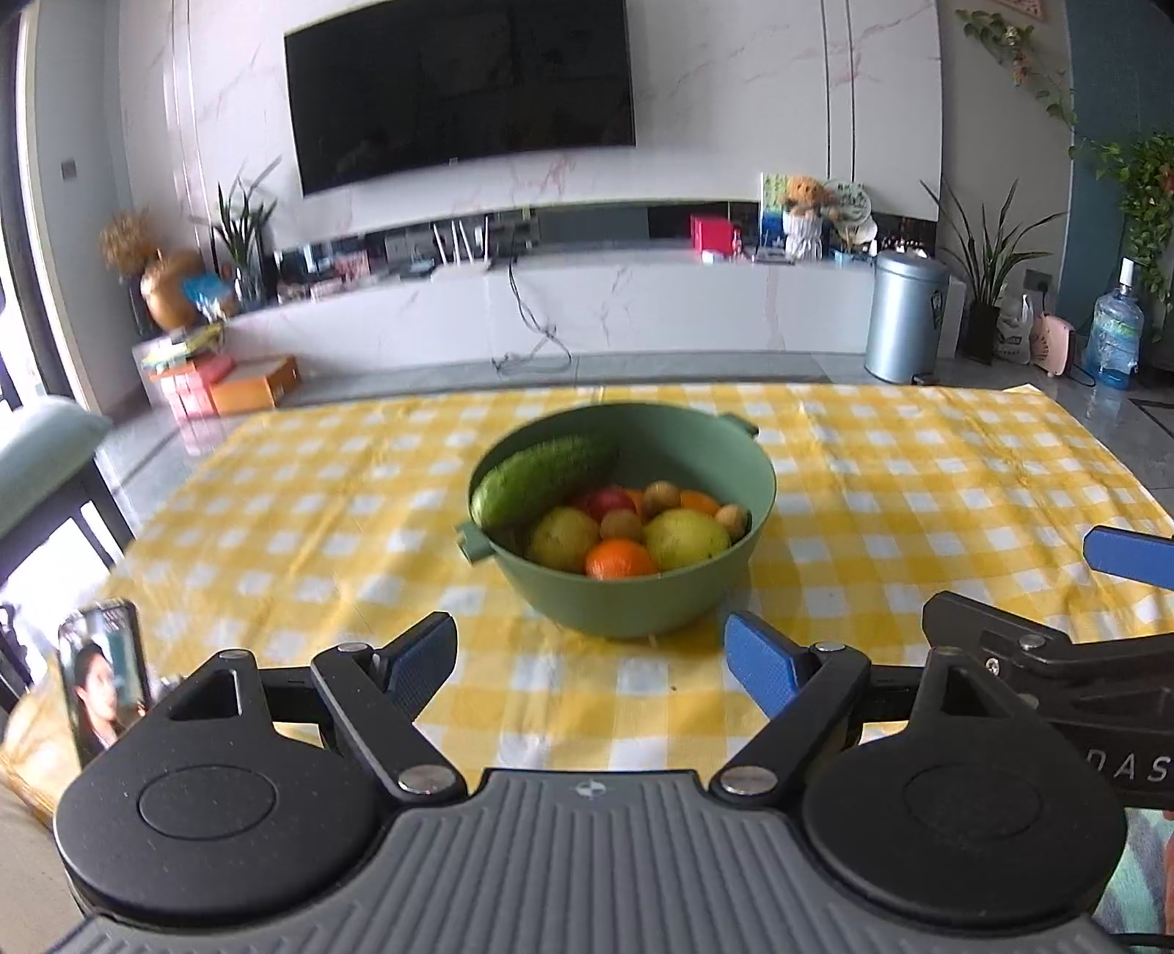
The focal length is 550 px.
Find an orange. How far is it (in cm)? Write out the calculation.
Position in the image: (621, 558)
Edge pixels: (585, 559), (651, 559)
Apparent span = 651 − 585 = 66 px
Actual span ≈ 3.7 cm
Depth = focal length × actual span ÷ apparent span = 550 × 3.7 ÷ 66 = 30.8 cm
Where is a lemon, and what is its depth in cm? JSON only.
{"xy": [687, 539], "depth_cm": 32.5}
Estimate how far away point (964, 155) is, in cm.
145.8
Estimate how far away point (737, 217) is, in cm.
175.4
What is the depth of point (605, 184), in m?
1.695
